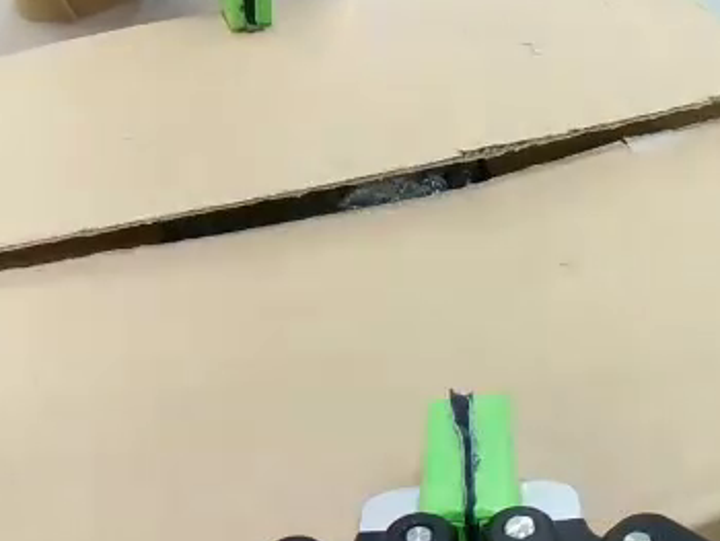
Operator: Depth to point <190, 505>, please. I need it in centimetres.
Robot: 16.1
Operator: Judging from the image, how far is point <190, 505> from point <60, 391> (centimetres)?
Robot: 4.9
Operator: Give the depth of point <383, 321> relative to the camera. I need it in centimetres.
Robot: 18.4
Operator: For point <422, 494> and point <393, 381>, which is farther from the camera?
Robot: point <393, 381>
Operator: How far are point <393, 381> and point <422, 494> from each other (centimetres)?
Robot: 5.1
Operator: Estimate how far from the lens point <315, 153> is. I need it in centimetres.
Robot: 22.8
Operator: Along the viewing direction, how far away is point <60, 391> (centimetres)?
Robot: 18.2
Operator: From this vantage point, how far off is point <105, 391> (centimetres)?
Robot: 18.2
